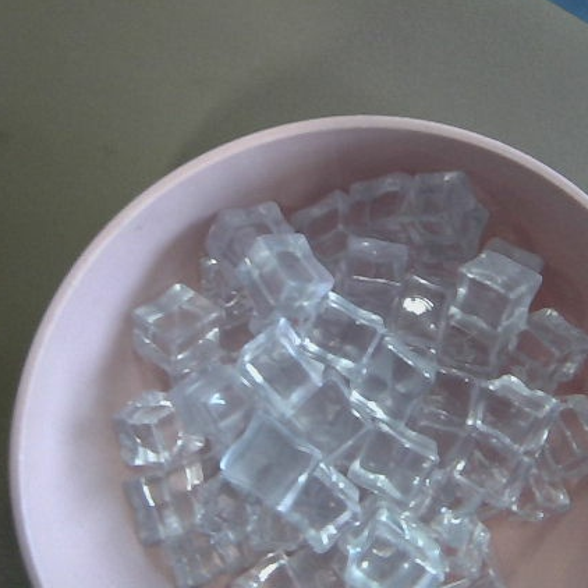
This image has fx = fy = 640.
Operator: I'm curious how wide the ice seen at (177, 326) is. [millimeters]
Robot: 33 millimeters
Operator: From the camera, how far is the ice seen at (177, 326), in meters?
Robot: 0.232 meters
